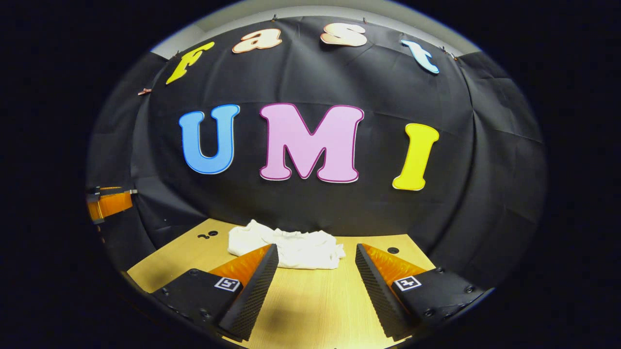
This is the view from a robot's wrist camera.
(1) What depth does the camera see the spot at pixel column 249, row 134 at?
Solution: 51.5 centimetres
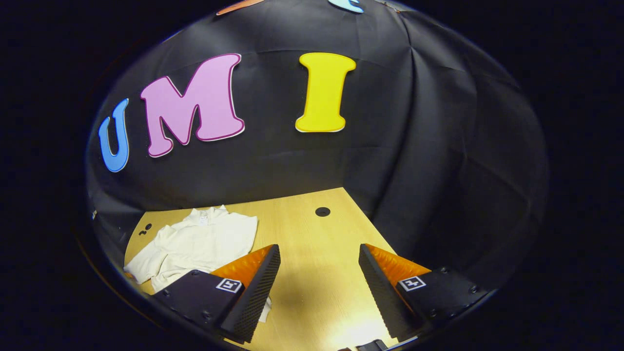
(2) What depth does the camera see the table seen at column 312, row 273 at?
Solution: 33.9 centimetres
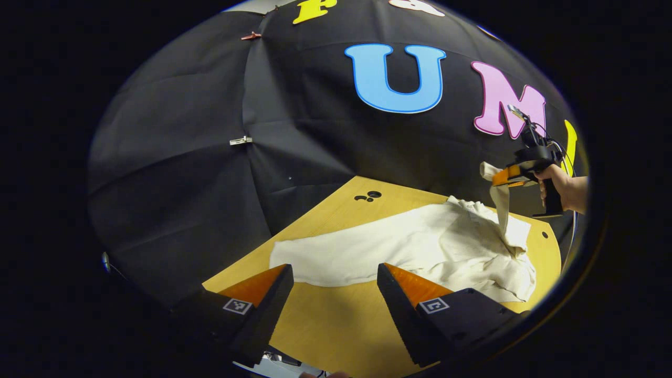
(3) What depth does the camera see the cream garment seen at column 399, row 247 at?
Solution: 36.2 centimetres
